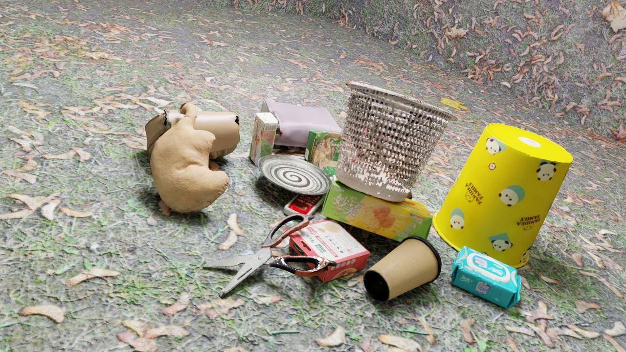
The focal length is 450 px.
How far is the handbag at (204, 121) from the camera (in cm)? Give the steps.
Edge pixels: (145, 133), (240, 135)
Real span ≈ 21.0 cm
Span in the image = √((240 - 145)² + (135 - 133)²) = 95 px
Distance = focal length · real span / span in the image = 450 · 21.0 / 95 = 99.5 cm
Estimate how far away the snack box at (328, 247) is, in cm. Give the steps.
Edge pixels: (310, 223), (349, 274)
Real span ≈ 11.8 cm
Span in the image = √((349 - 310)² + (274 - 223)²) = 64 px
Distance = focal length · real span / span in the image = 450 · 11.8 / 64 = 83.0 cm
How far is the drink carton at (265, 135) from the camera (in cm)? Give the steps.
Edge pixels: (267, 112), (256, 165)
Real span ≈ 13.1 cm
Span in the image = √((267 - 256)² + (165 - 112)²) = 54 px
Distance = focal length · real span / span in the image = 450 · 13.1 / 54 = 109.2 cm
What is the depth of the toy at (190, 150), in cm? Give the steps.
Edge pixels: (181, 104), (214, 201)
Real span ≈ 19.8 cm
Span in the image = √((214 - 181)² + (201 - 104)²) = 102 px
Distance = focal length · real span / span in the image = 450 · 19.8 / 102 = 87.4 cm
